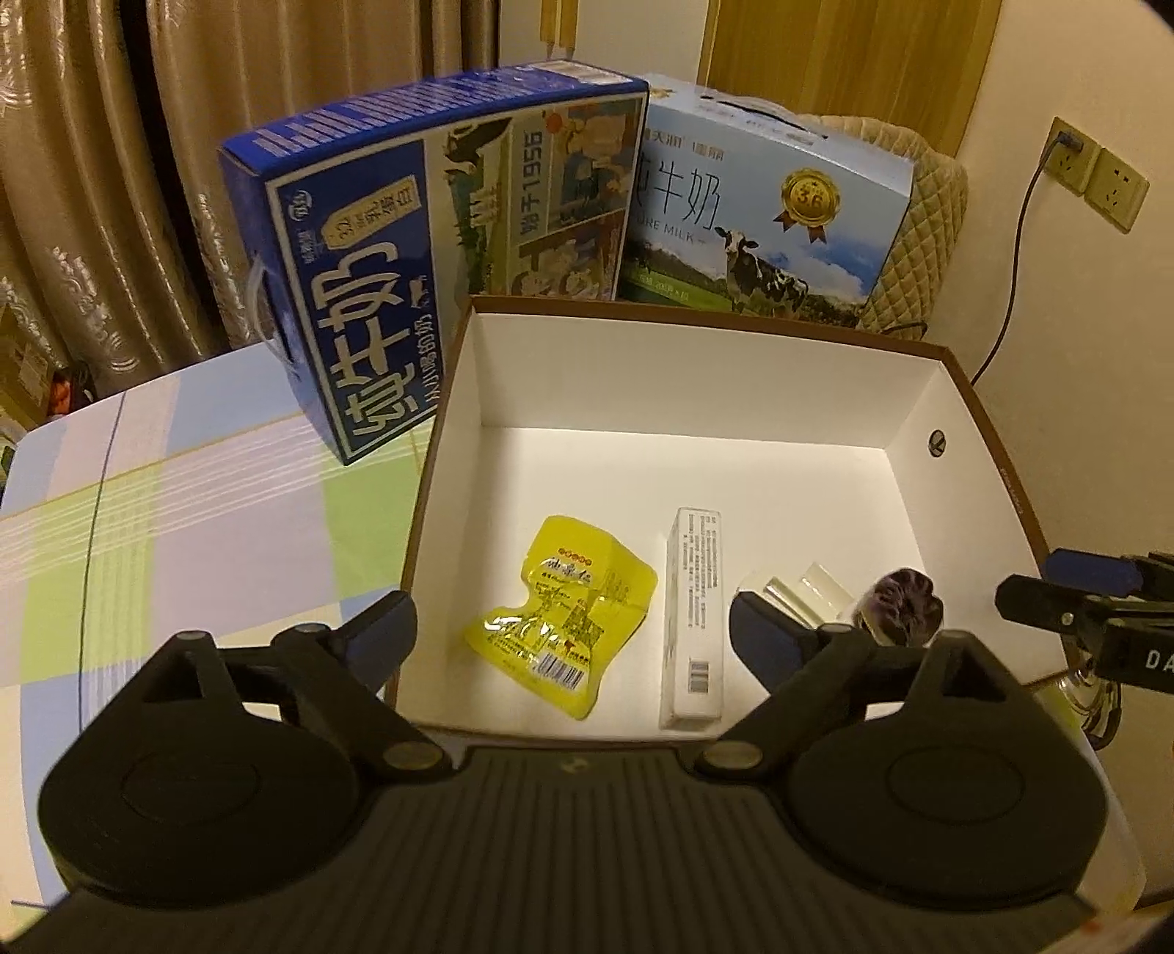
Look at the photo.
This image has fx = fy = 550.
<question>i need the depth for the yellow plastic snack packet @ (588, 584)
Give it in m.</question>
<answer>0.309 m</answer>
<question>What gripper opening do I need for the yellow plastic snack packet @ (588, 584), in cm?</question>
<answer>6.9 cm</answer>
